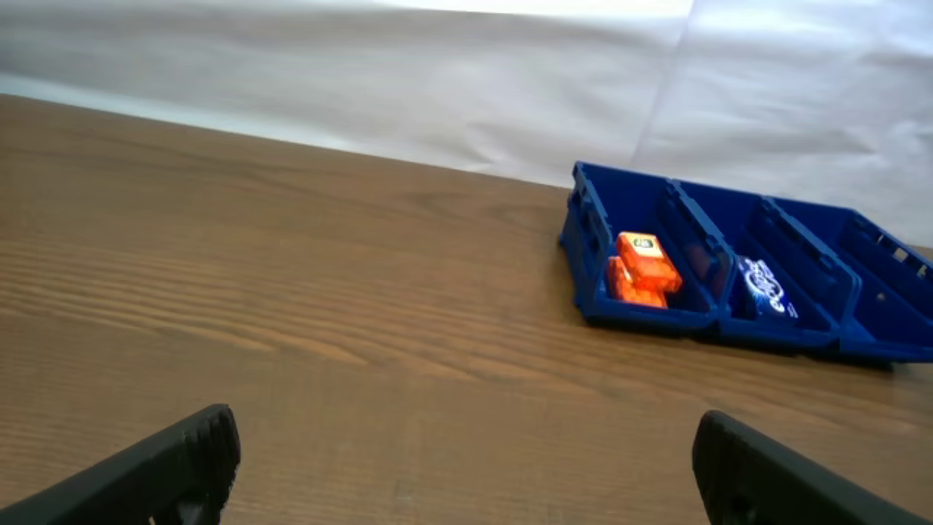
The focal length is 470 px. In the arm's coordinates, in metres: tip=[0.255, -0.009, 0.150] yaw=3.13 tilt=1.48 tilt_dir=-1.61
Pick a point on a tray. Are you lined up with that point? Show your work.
Tray: at (640, 305)
Where the gripper would land if it went straight down: below the picture
Error right in the picture ≈ 0.150 m
Error up in the picture ≈ 0.234 m
Picture right, in the arm's axes = (cos(yaw), sin(yaw)) = (cos(3.13), sin(3.13)) = (-1.000, 0.012)
Picture up, in the arm's axes = (-sin(yaw), cos(yaw)) = (-0.012, -1.000)
Move = error right · picture right + error up · picture up = 0.150 · (-1.000, 0.012) + 0.234 · (-0.012, -1.000) = (-0.153, -0.232) m
New position = tip + move = (0.255, -0.009) + (-0.153, -0.232) = (0.102, -0.241) m
Distance to move = √((-0.153)² + (-0.232)²) = 0.278 m
Lined up (within 0.02 m)? 0.278 ≥ 0.02, so no
